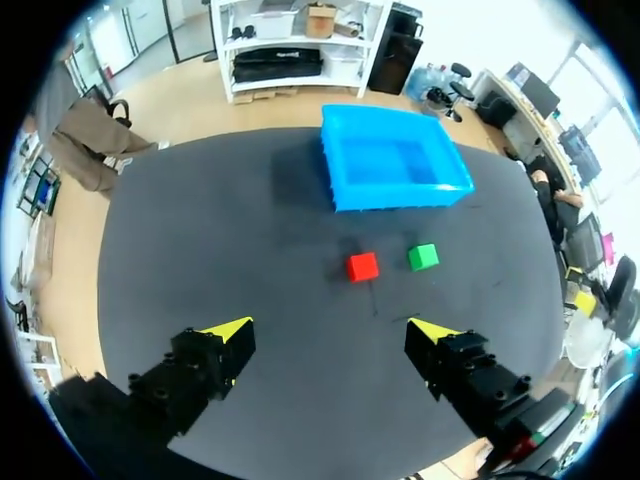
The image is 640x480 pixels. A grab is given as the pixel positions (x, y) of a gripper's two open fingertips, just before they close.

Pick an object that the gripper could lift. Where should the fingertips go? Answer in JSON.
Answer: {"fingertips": [[340, 273], [378, 266]]}

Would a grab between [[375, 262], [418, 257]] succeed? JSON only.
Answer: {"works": false, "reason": "finger_hits_object"}

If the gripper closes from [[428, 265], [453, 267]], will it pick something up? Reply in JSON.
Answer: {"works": false, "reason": "finger_hits_object"}

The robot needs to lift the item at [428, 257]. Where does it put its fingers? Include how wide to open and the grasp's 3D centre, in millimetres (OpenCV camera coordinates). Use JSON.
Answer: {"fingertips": [[413, 238], [426, 279]], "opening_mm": 63, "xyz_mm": [132, 21, 287]}

